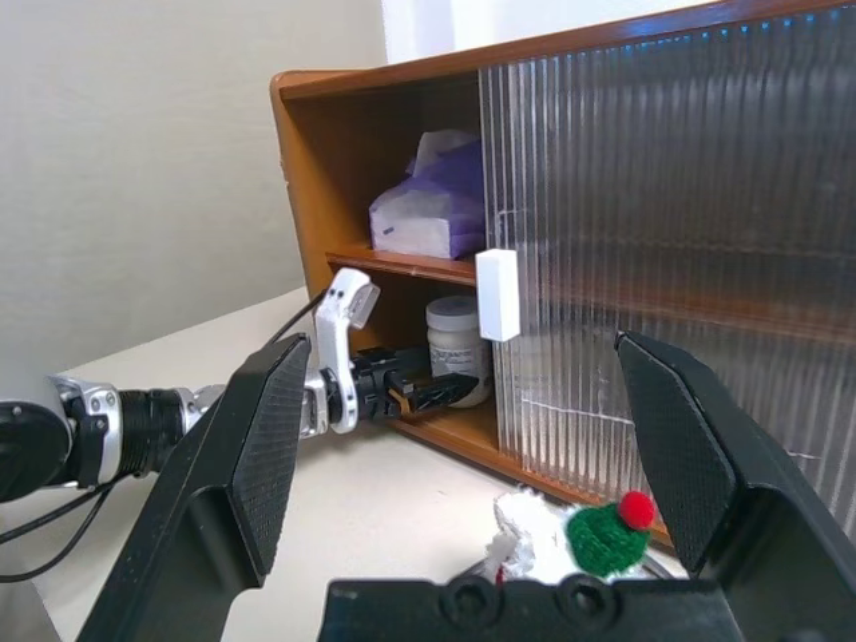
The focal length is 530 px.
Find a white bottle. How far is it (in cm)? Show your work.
Position in the image: (459, 351)
Endpoints: (452, 297), (467, 407)
Size in pixels = sqrt((467 - 452)^2 + (407 - 297)^2) = 111 px
Real size ≈ 9.5 cm
Depth = focal length * real size / size in pixels = 530 * 9.5 / 111 = 45.4 cm
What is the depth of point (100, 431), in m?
0.308
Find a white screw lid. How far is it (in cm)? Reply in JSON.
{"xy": [450, 313], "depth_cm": 41.3}
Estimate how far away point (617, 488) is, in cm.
33.2
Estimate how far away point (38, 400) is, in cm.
27.6
